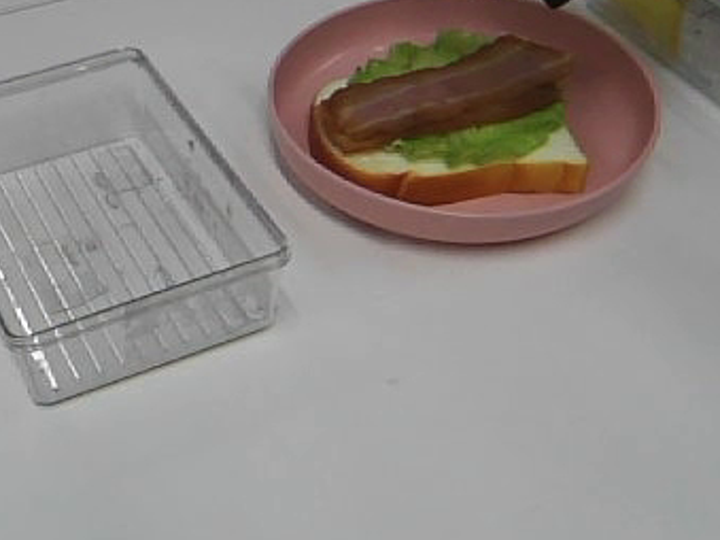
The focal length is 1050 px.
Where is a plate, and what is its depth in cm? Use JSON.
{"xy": [610, 88], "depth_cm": 58.4}
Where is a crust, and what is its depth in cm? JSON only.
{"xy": [512, 177], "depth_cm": 54.2}
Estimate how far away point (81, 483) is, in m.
0.44
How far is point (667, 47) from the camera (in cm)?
63.0
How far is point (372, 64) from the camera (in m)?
0.59
